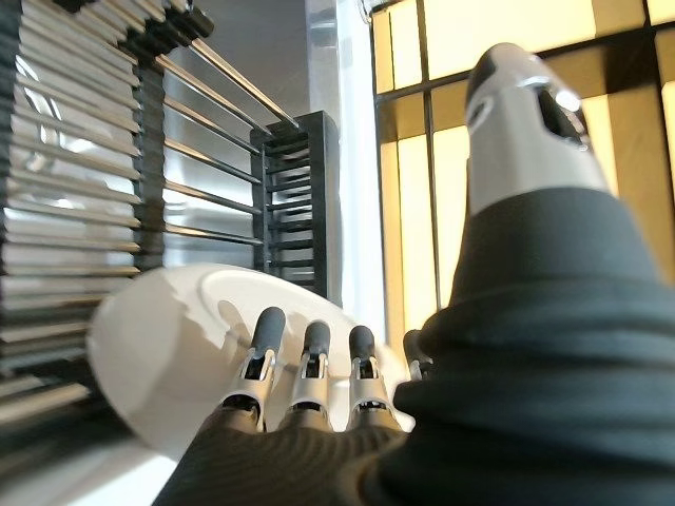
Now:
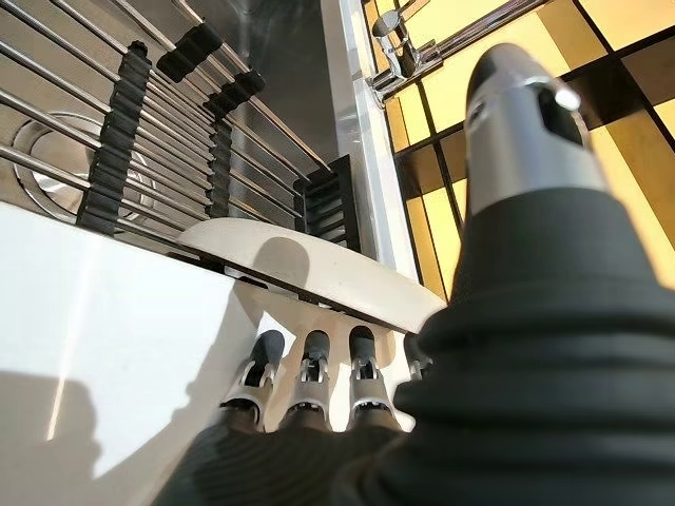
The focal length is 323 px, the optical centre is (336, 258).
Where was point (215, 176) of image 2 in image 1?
[145, 140]
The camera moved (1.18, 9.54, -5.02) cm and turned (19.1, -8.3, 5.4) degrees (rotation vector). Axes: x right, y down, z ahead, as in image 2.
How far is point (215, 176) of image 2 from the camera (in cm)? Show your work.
Same point in image 1: (145, 140)
Lens distortion: small
Corrected for the turn = (145, 140) rotated by (-19.1, 8.3, -5.4) degrees = (207, 270)
Shift in y = 270 - 176 = 94 px
Pixels from centre = 270 - 258 = 12 px
Depth = (focal length * move down - pixels from centre * move ahead) / shift = (323 * 9.54 - 12 * (-5.02)) / 94 = (3081.42 - (-60.24)) / 94 = 3141.66 / 94 = 33.4 cm
